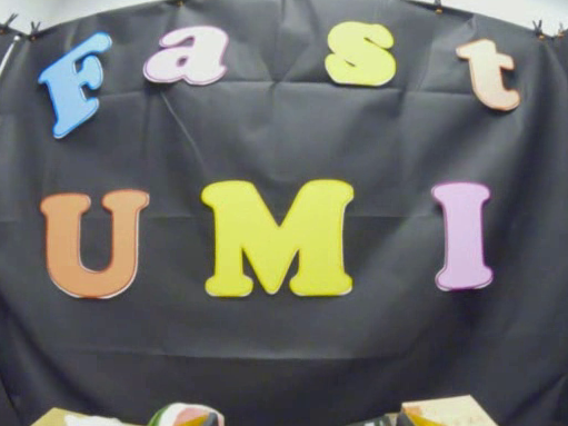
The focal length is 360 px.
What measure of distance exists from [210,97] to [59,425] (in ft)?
3.538

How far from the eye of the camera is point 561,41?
0.780 meters

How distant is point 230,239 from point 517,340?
0.820 meters

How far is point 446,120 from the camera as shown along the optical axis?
853 mm

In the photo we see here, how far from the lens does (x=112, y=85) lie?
929mm

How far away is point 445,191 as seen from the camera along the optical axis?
2.722 ft

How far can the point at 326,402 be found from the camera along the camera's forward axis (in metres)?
0.765

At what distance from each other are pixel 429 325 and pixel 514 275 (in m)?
0.287

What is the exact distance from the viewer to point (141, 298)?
833mm

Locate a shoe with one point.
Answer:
(181, 415)

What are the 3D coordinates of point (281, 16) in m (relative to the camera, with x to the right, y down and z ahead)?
(-0.025, -0.680, 0.912)

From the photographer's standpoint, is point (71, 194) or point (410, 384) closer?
point (410, 384)

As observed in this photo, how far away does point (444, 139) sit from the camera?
850 mm

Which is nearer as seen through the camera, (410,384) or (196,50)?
(410,384)

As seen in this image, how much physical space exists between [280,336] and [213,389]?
24.1 centimetres

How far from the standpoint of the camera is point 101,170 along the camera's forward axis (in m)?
0.899

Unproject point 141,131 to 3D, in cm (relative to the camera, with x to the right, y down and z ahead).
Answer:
(-38.9, -26.4, 90.5)
